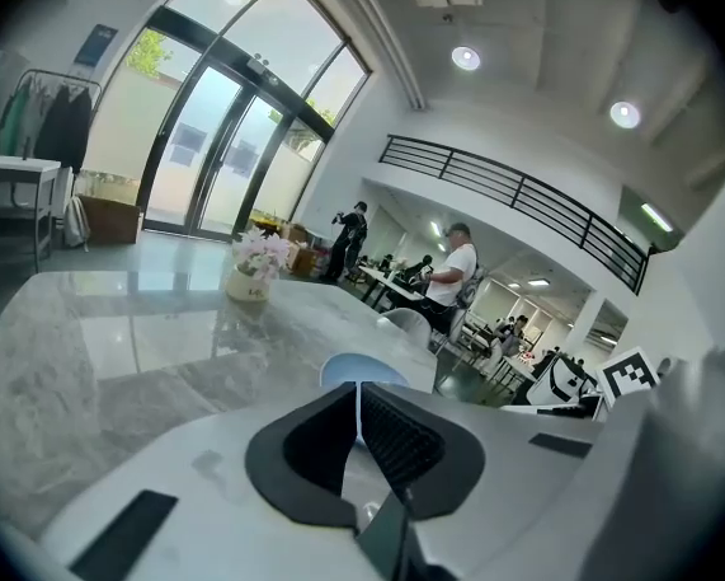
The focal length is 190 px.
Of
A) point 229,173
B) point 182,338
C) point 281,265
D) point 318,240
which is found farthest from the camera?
point 318,240

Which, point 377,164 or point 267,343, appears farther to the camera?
point 377,164

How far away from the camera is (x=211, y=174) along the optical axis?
199.7 cm

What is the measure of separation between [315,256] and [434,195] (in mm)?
2566

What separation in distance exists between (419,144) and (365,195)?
5.736 feet

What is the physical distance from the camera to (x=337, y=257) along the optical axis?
11.791 ft

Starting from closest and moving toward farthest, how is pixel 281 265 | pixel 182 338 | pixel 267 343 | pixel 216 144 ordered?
pixel 182 338 → pixel 267 343 → pixel 281 265 → pixel 216 144

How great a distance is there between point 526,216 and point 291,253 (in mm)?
4084

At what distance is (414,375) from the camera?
55.3 centimetres

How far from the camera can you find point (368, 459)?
24.4 cm

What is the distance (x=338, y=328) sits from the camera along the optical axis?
1.980 feet

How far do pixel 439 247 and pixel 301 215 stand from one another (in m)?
4.91

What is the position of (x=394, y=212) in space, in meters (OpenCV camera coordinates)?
(1.012, -2.443, 5.780)

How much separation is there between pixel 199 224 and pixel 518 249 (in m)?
5.72

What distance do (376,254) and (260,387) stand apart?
6493 millimetres

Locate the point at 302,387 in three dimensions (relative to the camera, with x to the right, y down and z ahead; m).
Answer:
(-0.110, 0.180, 0.325)

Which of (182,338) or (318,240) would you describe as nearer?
(182,338)

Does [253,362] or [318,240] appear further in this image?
[318,240]

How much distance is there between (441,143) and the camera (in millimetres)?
3383

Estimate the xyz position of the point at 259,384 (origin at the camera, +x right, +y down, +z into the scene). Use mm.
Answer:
(-172, 160, 280)

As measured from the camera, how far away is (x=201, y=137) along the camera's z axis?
5.298 ft

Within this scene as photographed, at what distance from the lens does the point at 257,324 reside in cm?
41.6

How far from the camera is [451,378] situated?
89.87 inches
